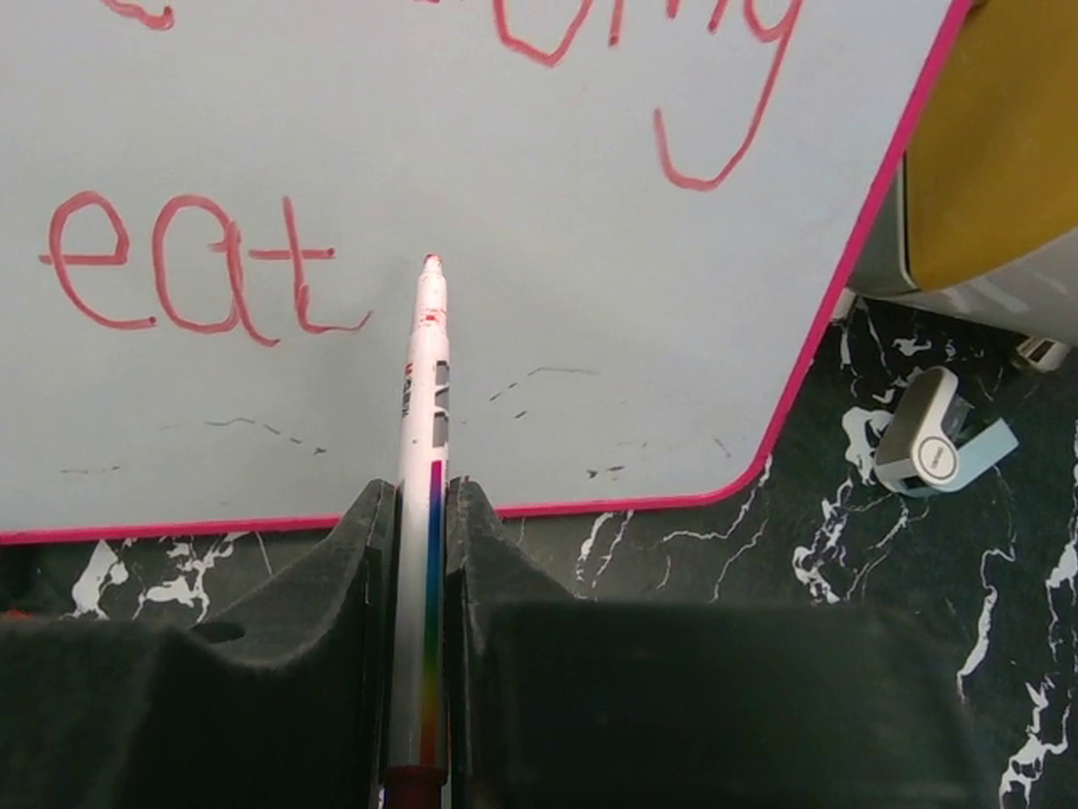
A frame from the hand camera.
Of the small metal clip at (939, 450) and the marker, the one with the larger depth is the small metal clip.
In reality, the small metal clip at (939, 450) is 6 cm wide.
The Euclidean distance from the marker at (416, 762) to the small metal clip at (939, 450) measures 34 cm.
